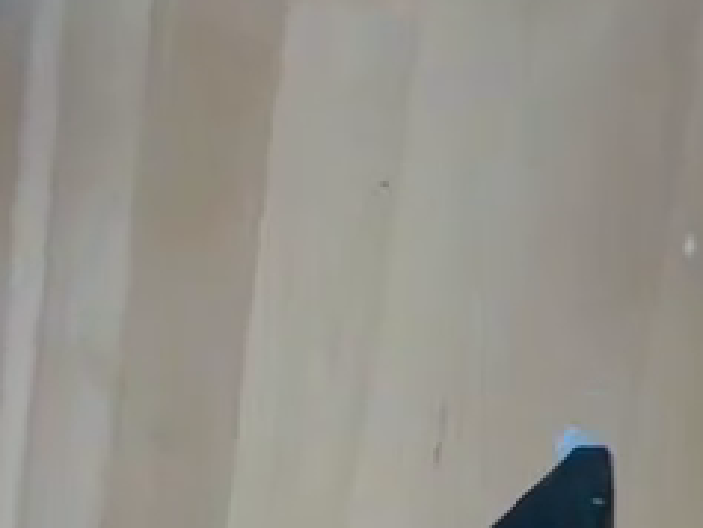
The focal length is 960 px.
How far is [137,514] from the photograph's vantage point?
0.377m

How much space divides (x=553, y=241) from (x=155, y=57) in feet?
0.505

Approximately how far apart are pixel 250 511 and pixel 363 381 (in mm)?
66

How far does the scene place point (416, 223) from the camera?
333 millimetres

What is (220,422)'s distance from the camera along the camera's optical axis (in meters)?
0.363

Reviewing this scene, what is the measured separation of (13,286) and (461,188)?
0.173m

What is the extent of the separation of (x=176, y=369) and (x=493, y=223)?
12.9 centimetres

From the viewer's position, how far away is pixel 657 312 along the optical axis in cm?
30.6

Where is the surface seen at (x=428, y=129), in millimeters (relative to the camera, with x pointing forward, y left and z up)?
(330, -27, 45)

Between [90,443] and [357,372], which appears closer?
[357,372]

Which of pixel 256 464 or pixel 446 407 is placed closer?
pixel 446 407

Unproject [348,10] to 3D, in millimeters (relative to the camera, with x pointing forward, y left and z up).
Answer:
(337, -1, 85)

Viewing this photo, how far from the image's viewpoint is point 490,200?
0.324 meters

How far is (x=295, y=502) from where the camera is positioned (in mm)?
355

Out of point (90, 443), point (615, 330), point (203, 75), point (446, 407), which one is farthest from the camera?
point (90, 443)

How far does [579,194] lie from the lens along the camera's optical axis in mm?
313

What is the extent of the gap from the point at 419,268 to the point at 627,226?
0.238ft

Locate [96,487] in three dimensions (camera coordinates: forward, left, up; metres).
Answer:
(0.382, 0.092, -0.084)

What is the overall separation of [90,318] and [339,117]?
12.0cm

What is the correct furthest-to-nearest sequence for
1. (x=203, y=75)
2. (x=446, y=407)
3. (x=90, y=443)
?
(x=90, y=443) > (x=203, y=75) > (x=446, y=407)

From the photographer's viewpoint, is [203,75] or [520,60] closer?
[520,60]

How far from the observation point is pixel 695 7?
0.973 feet

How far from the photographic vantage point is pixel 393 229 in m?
0.336
